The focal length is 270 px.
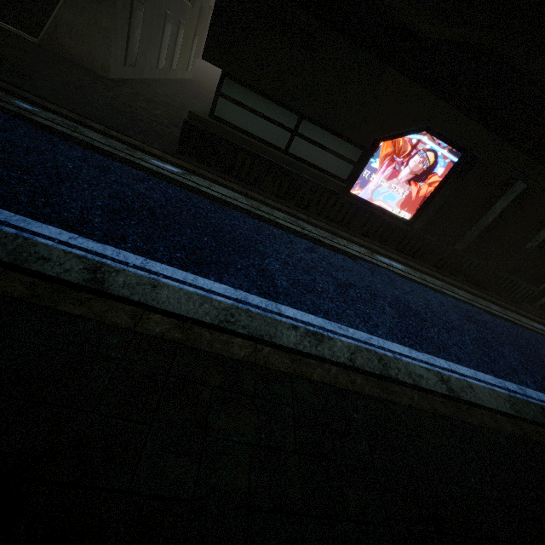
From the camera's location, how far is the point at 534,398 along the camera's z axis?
4992mm

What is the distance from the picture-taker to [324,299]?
4.50 metres

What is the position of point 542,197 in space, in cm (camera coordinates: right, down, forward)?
(722, -199, 728)

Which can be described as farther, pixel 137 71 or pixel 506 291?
pixel 137 71

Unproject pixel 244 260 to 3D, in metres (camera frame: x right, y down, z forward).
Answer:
(-0.45, -0.20, 4.38)

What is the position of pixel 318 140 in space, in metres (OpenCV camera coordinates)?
(1.16, -3.29, 6.82)

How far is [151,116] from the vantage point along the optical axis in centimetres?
804

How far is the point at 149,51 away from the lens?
11.5 meters

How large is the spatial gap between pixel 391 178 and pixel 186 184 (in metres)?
5.07

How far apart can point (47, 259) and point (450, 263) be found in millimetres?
9719

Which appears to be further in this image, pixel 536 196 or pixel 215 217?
pixel 536 196

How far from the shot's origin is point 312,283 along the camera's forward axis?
475cm

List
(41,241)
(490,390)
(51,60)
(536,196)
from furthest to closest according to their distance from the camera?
1. (51,60)
2. (536,196)
3. (490,390)
4. (41,241)

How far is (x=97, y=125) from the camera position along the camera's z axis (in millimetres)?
5914

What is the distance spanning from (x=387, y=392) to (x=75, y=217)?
14.8 ft

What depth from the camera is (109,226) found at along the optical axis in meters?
3.62

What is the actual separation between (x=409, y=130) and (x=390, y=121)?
1.60 feet

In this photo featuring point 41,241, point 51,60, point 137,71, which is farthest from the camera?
point 137,71

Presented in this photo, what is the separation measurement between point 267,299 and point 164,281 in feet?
4.56

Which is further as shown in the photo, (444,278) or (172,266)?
(444,278)

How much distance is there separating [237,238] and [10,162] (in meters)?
3.29

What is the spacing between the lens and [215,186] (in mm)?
6254

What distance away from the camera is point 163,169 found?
5.72 m
